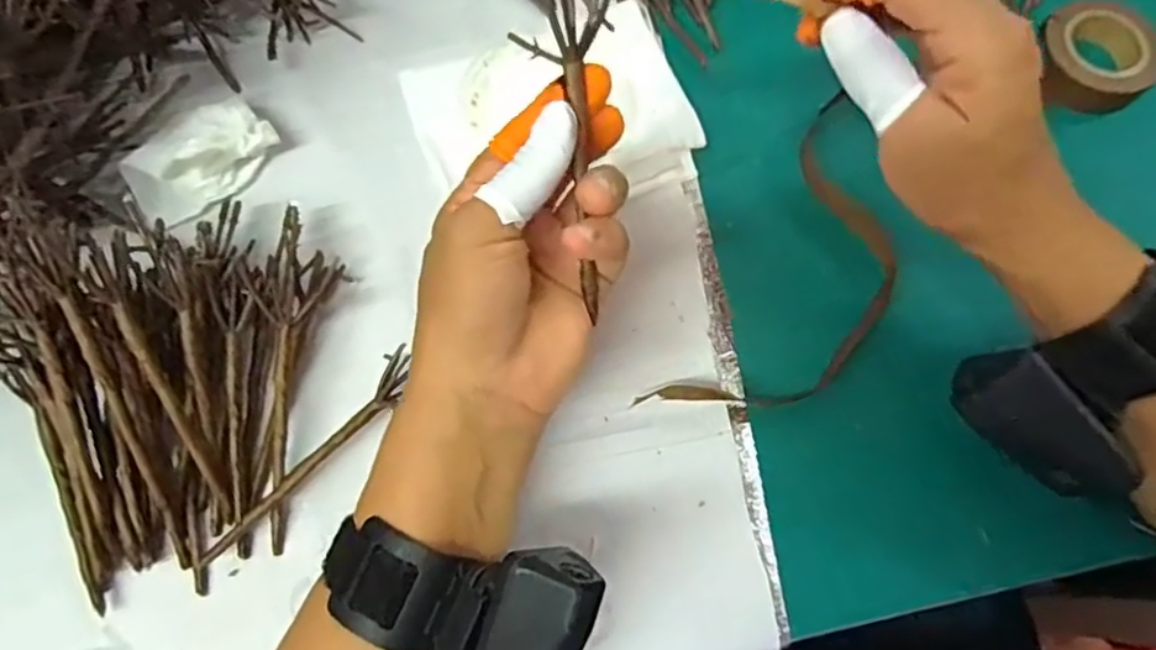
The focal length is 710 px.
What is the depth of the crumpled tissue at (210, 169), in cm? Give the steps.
Endpoints: (134, 199), (267, 120)
Real size ~ 7.7 cm
Size in the image = sqrt((267 - 134)**2 + (199 - 120)**2) = 155 px
Depth = focal length * real size / size in the image = 710 * 7.7 / 155 = 35.3 cm
